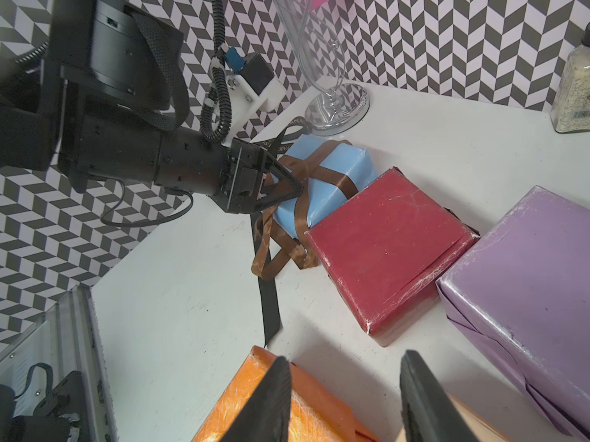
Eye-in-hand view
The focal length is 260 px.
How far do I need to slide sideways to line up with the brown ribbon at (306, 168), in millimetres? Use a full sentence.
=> Relative to the jaws, the side-to-side position of the brown ribbon at (306, 168) is 32 mm left.
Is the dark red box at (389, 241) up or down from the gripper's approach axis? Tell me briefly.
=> Shift down.
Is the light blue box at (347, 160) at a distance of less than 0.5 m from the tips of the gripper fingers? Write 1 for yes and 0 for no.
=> 1
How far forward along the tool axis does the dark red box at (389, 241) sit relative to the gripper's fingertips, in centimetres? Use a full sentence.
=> Depth-wise, along the approach, the dark red box at (389, 241) lies in front of the fingers by 16.6 cm.
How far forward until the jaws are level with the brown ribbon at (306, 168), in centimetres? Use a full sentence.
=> The approach-axis offset between the TCP and the brown ribbon at (306, 168) is 30.1 cm.
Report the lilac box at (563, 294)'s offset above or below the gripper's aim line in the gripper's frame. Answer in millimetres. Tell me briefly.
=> The gripper should go 46 mm down.
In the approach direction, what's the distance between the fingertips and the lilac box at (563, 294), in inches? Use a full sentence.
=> The gripper's remaining advance to be level with the lilac box at (563, 294) is 3.5 in.
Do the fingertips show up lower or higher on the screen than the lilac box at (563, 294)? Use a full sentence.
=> In the image, the fingertips appear lower than the lilac box at (563, 294).
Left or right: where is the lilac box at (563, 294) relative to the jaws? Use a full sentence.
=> From the hand's current position, the lilac box at (563, 294) is to the right.
